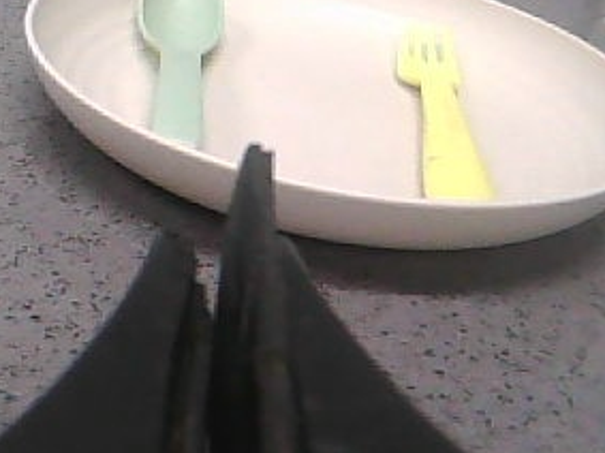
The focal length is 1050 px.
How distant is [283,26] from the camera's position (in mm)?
460

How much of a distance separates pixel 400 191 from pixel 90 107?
0.362 feet

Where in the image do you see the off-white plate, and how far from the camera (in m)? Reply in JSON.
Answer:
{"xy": [552, 163], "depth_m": 0.380}

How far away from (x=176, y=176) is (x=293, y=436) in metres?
0.222

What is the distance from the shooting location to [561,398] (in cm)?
27.5

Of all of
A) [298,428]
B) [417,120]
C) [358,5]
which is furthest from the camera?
[358,5]

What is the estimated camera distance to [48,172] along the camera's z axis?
0.325m

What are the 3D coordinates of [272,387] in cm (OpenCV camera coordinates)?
(-0.3, 1.3, 9.1)

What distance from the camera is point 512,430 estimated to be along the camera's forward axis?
26.1 cm

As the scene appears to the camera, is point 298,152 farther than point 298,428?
Yes

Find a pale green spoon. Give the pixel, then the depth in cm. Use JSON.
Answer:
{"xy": [182, 45], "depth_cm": 39.6}

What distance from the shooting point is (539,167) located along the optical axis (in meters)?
0.377

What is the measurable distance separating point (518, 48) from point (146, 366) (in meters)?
0.379

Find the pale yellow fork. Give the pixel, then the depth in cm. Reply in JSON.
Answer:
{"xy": [445, 122], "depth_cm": 38.0}

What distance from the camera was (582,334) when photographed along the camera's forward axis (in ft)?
0.989

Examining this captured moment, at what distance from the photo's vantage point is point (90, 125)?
1.005 ft

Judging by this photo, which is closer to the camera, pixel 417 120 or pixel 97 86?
pixel 97 86

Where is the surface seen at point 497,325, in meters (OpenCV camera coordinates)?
(0.053, 0.026, 0.297)

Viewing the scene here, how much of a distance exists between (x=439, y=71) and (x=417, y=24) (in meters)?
0.048

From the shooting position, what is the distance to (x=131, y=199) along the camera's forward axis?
1.052 feet
